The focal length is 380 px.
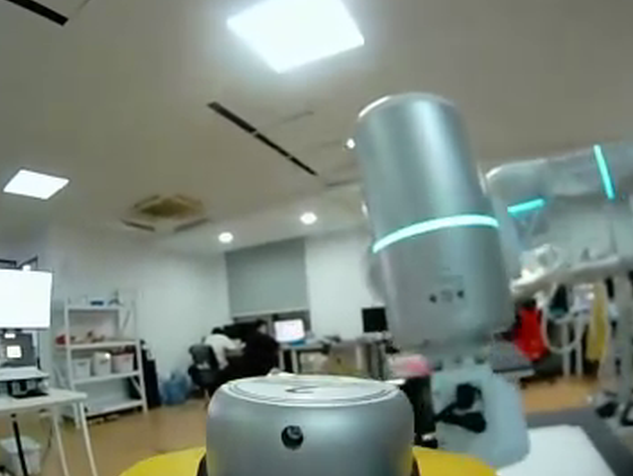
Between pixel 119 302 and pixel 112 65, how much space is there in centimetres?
365.6

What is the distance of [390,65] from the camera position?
2371mm

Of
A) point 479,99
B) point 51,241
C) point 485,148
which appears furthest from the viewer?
point 51,241

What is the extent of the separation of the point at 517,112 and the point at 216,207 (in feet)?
11.75

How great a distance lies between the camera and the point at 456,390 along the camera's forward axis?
0.21 meters

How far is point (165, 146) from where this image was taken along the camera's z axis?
303.6 centimetres

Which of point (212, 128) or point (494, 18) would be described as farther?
point (212, 128)

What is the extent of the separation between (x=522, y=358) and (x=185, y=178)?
3381 millimetres

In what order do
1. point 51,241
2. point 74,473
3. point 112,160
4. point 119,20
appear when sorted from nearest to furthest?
point 119,20, point 74,473, point 112,160, point 51,241

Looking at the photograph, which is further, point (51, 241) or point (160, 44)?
point (51, 241)

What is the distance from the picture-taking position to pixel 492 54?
2.19 m

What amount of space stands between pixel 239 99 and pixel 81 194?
88.40 inches

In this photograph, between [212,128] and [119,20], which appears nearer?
[119,20]

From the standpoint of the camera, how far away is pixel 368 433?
6.9 centimetres

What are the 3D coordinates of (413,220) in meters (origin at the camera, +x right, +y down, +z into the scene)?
(0.066, -0.013, 0.256)

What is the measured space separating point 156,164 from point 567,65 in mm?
3566

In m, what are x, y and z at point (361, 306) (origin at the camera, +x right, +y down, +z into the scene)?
(0.607, 0.915, 5.053)

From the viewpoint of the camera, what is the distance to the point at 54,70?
5.817 feet

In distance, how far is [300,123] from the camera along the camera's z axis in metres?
3.04

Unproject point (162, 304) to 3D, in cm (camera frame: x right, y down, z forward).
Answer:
(-225.5, 92.5, 517.4)

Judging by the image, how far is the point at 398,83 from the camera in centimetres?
256.9

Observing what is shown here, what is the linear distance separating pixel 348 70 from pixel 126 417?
445.0 cm

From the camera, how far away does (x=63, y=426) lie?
3263 millimetres
